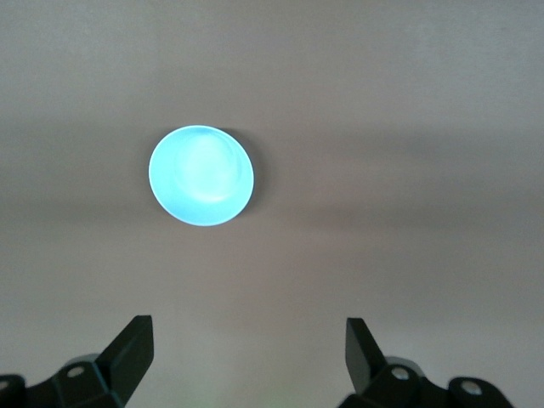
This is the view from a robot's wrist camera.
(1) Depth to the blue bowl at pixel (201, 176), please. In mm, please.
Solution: 419 millimetres
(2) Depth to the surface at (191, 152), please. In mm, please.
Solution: 407 millimetres
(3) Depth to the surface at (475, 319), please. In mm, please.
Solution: 510 millimetres
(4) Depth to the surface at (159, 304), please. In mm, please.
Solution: 492 millimetres
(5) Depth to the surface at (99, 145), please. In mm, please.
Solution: 404 millimetres
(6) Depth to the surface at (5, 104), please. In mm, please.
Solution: 384 millimetres
